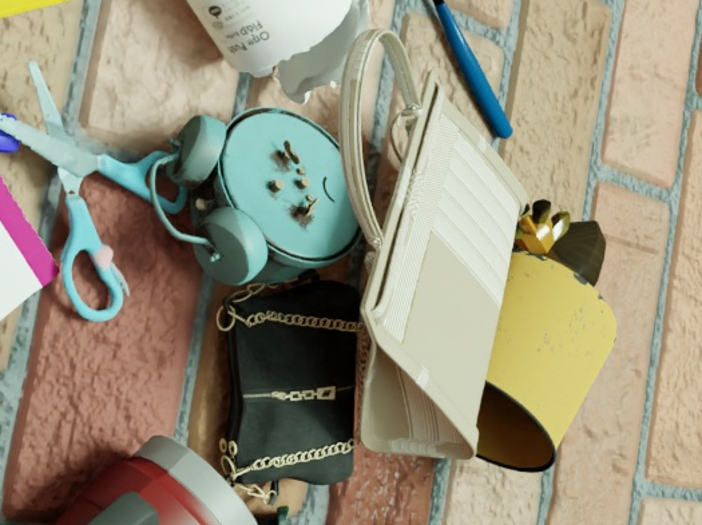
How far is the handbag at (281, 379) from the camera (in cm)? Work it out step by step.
Endpoints: (251, 284), (257, 513)
Physical size ≈ 12.3 cm
Size in pixels = √((257 − 251)² + (513 − 284)²) = 229 px
Focal length ≈ 1230 px
Distance = focal length × physical size ÷ size in pixels = 1230 × 12.3 ÷ 229 = 66.1 cm
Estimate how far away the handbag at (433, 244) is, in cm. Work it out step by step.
Endpoints: (390, 30), (417, 456)
Physical size ≈ 21.6 cm
Size in pixels = √((417 − 390)² + (456 − 30)²) = 427 px
Distance = focal length × physical size ÷ size in pixels = 1230 × 21.6 ÷ 427 = 62.2 cm
